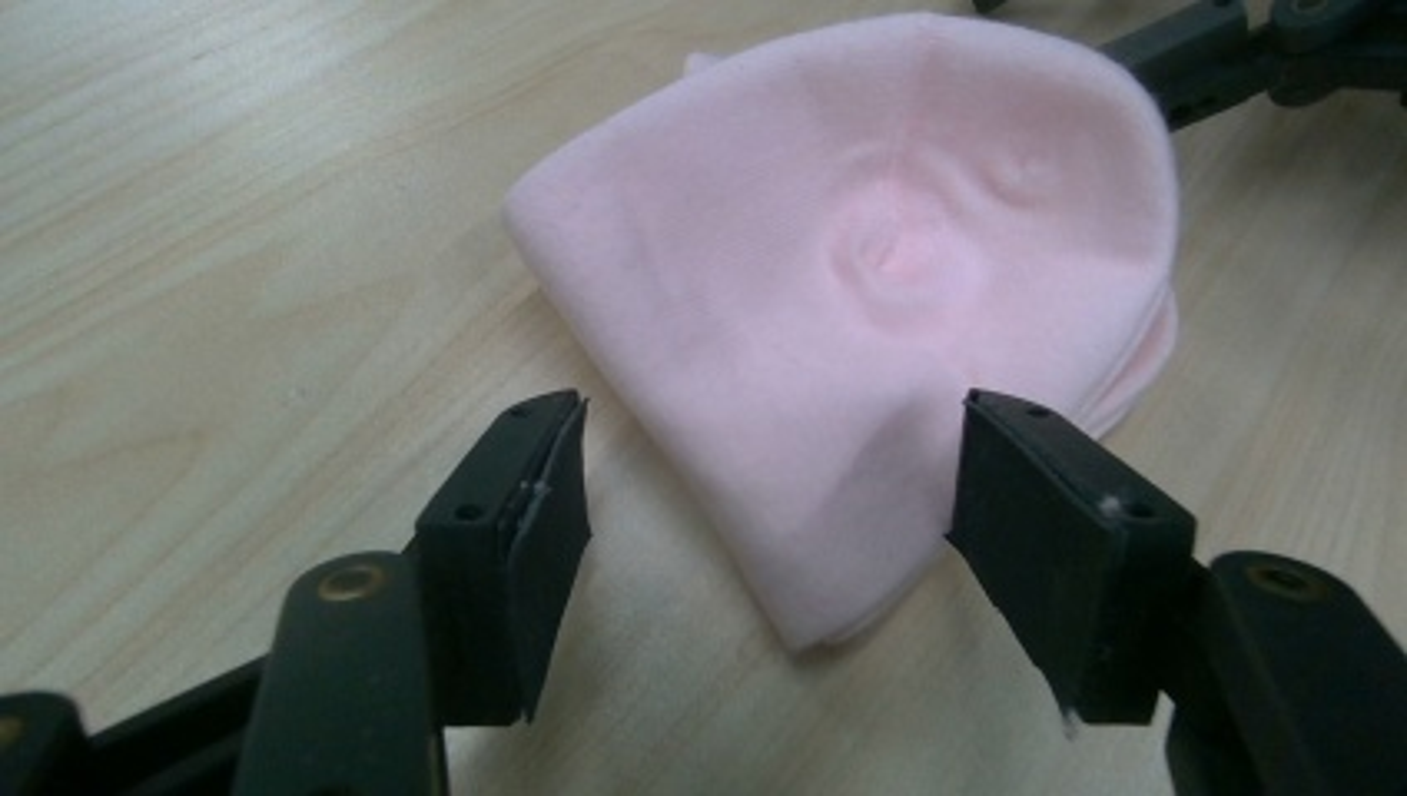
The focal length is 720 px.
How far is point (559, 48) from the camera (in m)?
0.16
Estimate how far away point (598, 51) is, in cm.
15.9
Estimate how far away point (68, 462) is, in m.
0.11
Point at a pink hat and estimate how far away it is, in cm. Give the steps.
Position in the image: (864, 280)
Opposite edges: (648, 430), (1145, 93)
Apparent size = sqrt((1145 - 648)**2 + (430 - 93)**2) = 600 px
True size ~ 9.5 cm
Distance from the camera = focal length * true size / apparent size = 720 * 9.5 / 600 = 11.4 cm
